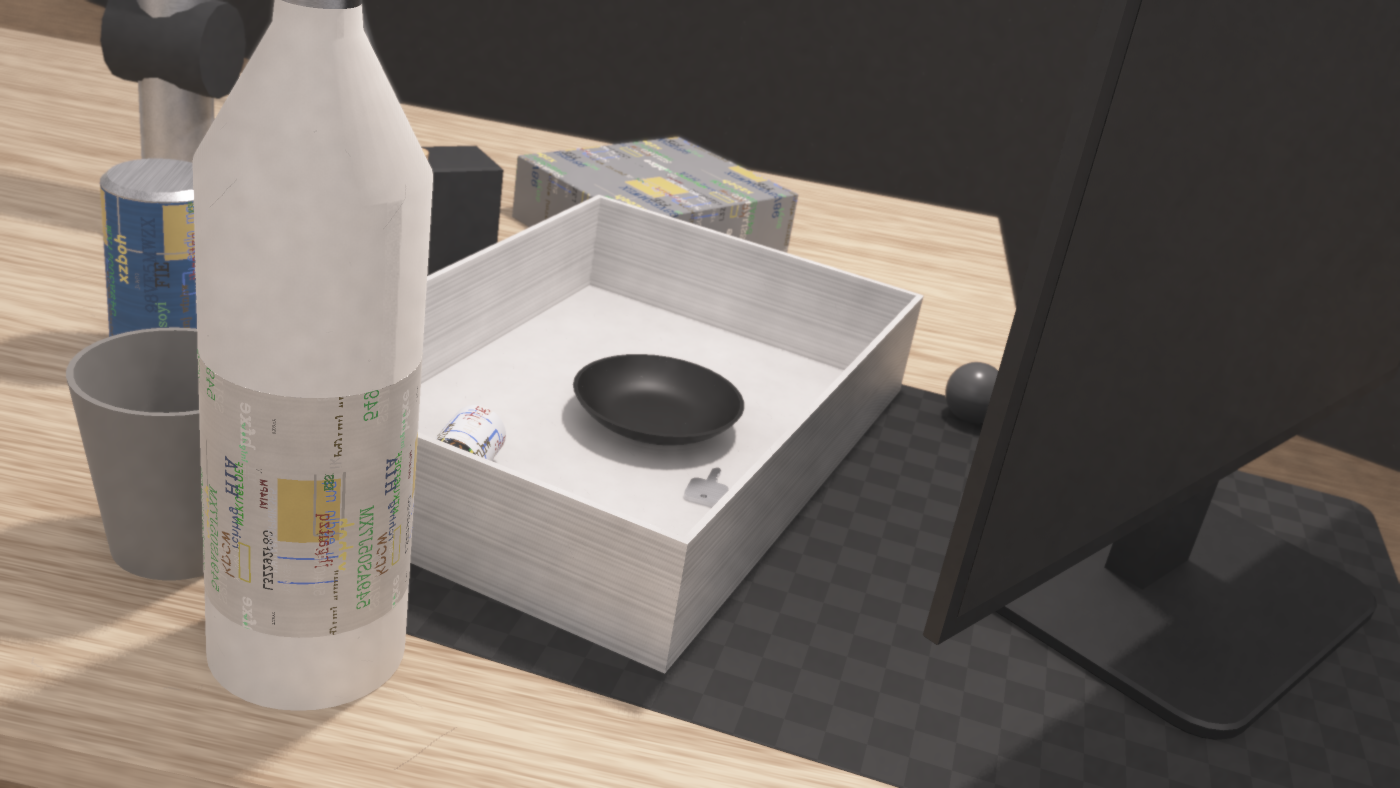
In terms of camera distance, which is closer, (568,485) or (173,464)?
(173,464)

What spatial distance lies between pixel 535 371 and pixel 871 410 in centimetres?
22.6

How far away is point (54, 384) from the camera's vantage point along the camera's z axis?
30.57 inches

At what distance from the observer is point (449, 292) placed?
32.79 inches

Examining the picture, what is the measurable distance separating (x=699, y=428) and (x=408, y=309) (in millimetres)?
346

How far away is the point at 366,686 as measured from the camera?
0.581 m

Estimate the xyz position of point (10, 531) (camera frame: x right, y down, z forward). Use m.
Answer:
(-0.342, 0.068, 0.648)

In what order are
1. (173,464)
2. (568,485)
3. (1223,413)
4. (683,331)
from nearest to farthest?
1. (173,464)
2. (1223,413)
3. (568,485)
4. (683,331)

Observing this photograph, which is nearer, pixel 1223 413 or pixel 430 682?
pixel 430 682

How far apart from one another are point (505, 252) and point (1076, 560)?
44.2 centimetres

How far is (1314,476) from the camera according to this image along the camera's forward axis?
120.53 inches

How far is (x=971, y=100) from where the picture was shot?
134.11 inches

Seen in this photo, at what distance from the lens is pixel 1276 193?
58.9 cm

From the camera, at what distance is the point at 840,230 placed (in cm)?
123.2

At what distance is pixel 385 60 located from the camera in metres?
4.423

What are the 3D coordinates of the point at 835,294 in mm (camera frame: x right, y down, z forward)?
(97, -71, 933)

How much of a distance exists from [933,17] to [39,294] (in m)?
2.870
